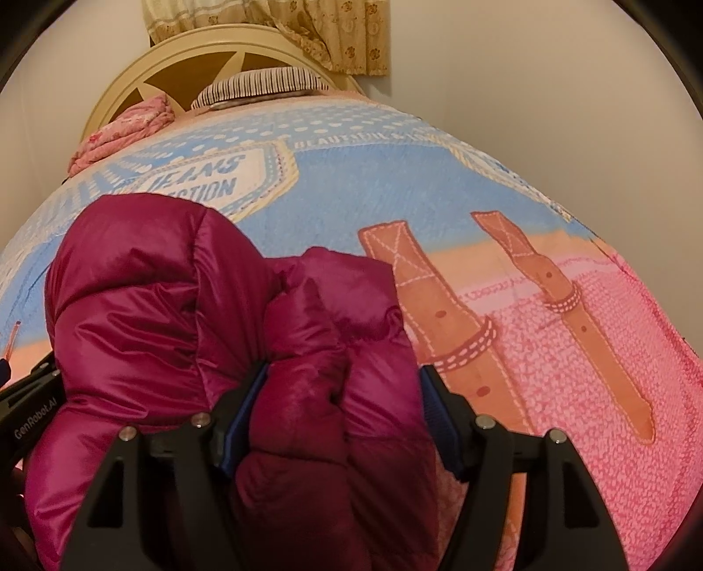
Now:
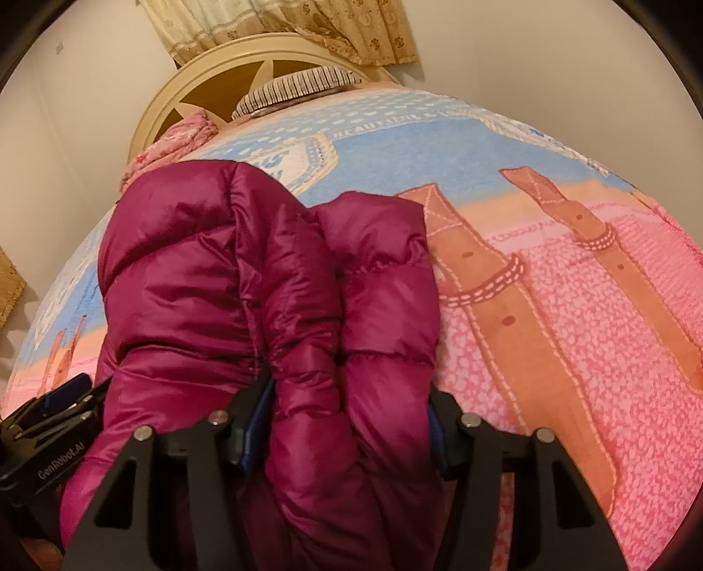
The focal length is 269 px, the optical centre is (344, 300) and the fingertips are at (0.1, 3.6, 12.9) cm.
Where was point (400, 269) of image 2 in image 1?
[378, 346]
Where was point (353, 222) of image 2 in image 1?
[324, 287]
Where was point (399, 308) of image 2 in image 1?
[381, 389]
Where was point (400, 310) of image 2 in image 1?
[382, 391]
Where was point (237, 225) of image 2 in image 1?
[199, 286]
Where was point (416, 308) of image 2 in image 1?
[399, 389]
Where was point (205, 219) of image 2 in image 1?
[164, 271]
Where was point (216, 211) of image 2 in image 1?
[177, 265]
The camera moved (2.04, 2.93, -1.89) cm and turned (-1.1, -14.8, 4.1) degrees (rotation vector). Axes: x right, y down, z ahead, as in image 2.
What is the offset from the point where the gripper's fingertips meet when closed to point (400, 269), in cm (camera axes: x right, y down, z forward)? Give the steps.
In image 1: (378, 346)
Lens distortion: small
Corrected for the turn = (378, 346) rotated by (1.1, 14.8, -4.1) degrees = (456, 338)
Parallax in y = 338 - 269 = 69 px
Pixels from centre = 338 - 300 = 38 px
Depth = (focal length * move down - pixels from centre * move ahead) / parallax = (269 * 2.93 - 38 * (-1.89)) / 69 = (788.17 - (-71.82)) / 69 = 859.99 / 69 = 12.5 cm
Right of the camera = (x - centre x) * depth / focal length = (400 - 344) * 12.5 / 269 = 2.6 cm
Down from the camera = (y - centre y) * depth / focal length = (269 - 300) * 12.5 / 269 = -1.4 cm
From the fingertips = (right, down, depth) - fingertips = (2.6, -1.4, 12.5) - (0.1, 3.6, 12.9) = (2.5, -5.0, -0.4) cm
Between the fingers? no
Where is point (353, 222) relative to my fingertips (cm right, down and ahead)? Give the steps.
In image 1: (324, 287)
Lens distortion: small
Corrected for the turn = (324, 287) rotated by (1.1, 14.8, -4.1) degrees = (393, 281)
Parallax in y = 281 - 222 = 59 px
Pixels from centre = 281 - 300 = -19 px
Depth = (focal length * move down - pixels from centre * move ahead) / parallax = (269 * 2.93 - (-19) * (-1.89)) / 59 = (788.17 - 35.91) / 59 = 752.26 / 59 = 12.8 cm
Right of the camera = (x - centre x) * depth / focal length = (353 - 344) * 12.8 / 269 = 0.4 cm
Down from the camera = (y - centre y) * depth / focal length = (222 - 300) * 12.8 / 269 = -3.7 cm
From the fingertips = (right, down, depth) - fingertips = (0.4, -3.7, 12.8) - (0.1, 3.6, 12.9) = (0.3, -7.3, -0.1) cm
Between the fingers? no
